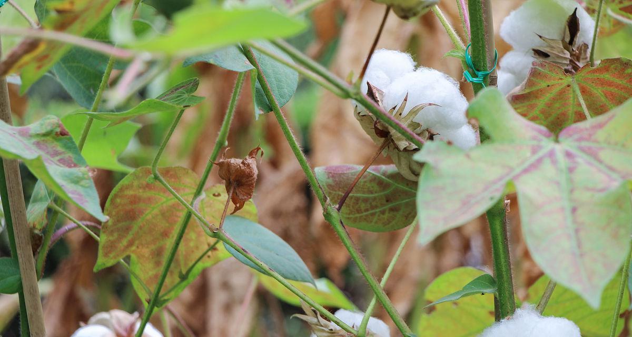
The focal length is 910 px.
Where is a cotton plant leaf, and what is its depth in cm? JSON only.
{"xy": [160, 227], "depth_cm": 61.0}
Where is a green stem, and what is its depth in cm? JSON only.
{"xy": [324, 200], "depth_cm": 50.8}
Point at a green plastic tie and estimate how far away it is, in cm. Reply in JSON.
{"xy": [477, 73], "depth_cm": 49.4}
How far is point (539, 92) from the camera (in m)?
0.535
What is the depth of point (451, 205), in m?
0.385
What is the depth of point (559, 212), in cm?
39.0
